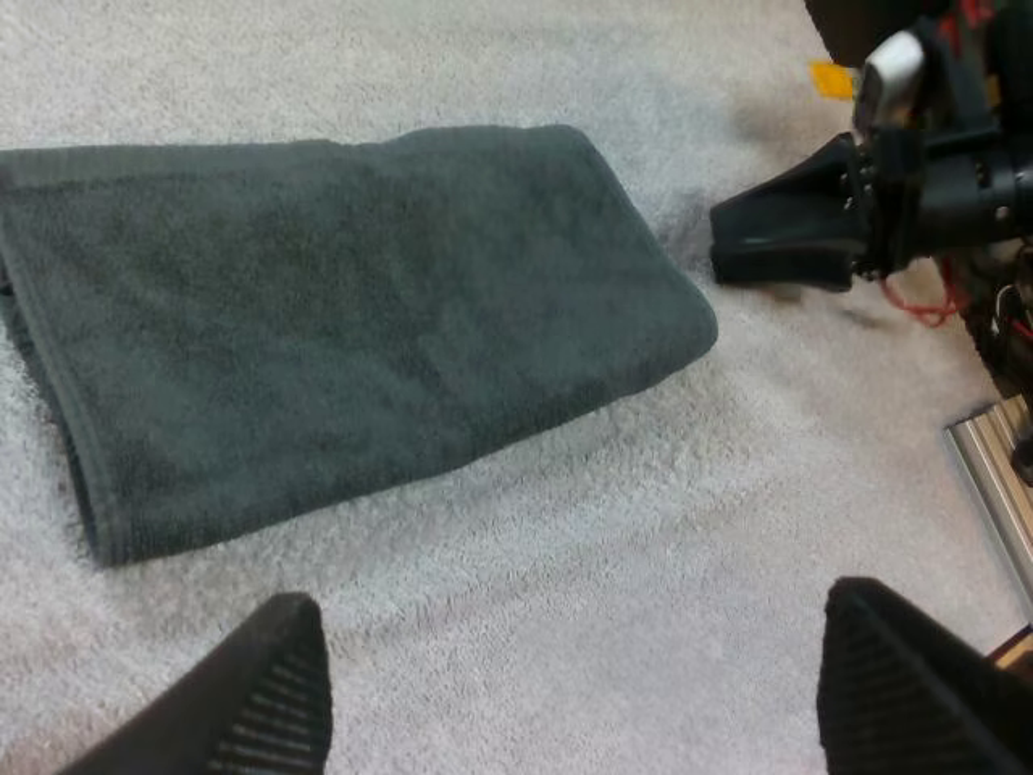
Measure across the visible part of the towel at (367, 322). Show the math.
Real size ~ 14.9 cm
Edge pixels: (311, 141), (416, 478)
Apparent size = sqrt((416 - 311)**2 + (478 - 141)**2) = 353 px
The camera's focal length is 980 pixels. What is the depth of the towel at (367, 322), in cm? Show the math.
Distance = focal length * real size / apparent size = 980 * 14.9 / 353 = 41.4 cm
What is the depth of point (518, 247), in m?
0.446
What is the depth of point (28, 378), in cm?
31.6
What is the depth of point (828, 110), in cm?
65.3
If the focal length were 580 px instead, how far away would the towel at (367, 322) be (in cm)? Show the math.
Distance = focal length * real size / apparent size = 580 * 14.9 / 353 = 24.5 cm
